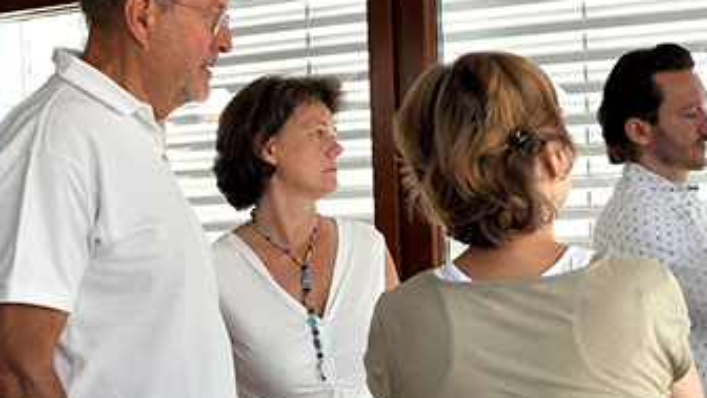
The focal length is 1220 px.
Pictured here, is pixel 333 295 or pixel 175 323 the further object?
pixel 333 295

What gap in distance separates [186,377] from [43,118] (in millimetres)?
406

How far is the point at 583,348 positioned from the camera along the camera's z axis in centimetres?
135

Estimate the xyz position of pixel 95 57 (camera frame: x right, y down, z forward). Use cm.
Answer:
(-38, -21, 186)

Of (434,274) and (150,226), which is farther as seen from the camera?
(150,226)

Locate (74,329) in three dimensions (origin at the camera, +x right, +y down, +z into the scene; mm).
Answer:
(-381, 180, 1710)

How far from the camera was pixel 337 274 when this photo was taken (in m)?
2.26

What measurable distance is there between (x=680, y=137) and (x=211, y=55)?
89 centimetres

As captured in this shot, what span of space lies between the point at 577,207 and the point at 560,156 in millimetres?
1479

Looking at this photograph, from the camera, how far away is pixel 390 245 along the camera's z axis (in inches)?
121

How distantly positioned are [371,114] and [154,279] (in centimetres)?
145

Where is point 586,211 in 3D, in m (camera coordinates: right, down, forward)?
(0.56, 0.03, 2.90)

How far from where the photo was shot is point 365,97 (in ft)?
10.4

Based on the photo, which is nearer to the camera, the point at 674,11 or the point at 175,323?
the point at 175,323

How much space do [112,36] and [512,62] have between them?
676mm

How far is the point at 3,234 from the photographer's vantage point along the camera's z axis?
65.0 inches

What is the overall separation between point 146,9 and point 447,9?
52.6 inches

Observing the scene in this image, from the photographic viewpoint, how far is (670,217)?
7.06ft

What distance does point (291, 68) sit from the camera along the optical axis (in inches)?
130

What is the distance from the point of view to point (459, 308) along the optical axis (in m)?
1.39

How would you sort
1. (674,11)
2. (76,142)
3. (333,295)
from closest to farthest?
1. (76,142)
2. (333,295)
3. (674,11)

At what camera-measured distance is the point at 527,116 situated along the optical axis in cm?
145

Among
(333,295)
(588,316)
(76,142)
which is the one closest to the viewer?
(588,316)
